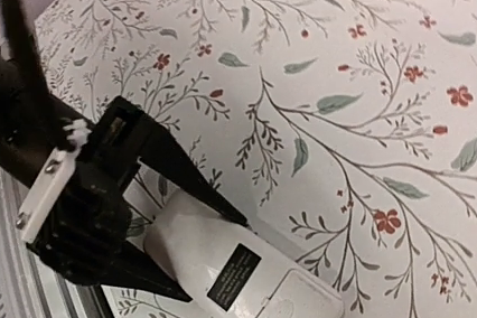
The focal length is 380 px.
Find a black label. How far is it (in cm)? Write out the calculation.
Position in the image: (235, 274)
Edge pixels: (217, 302), (250, 250)
Span in pixels = √((250 - 217)² + (302 - 250)²) = 62 px
Real span ≈ 3.6 cm
Distance from the camera = focal length × real span / span in pixels = 380 × 3.6 / 62 = 22.1 cm
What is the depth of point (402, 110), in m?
0.226
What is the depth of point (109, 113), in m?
0.190
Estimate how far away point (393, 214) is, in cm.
20.6
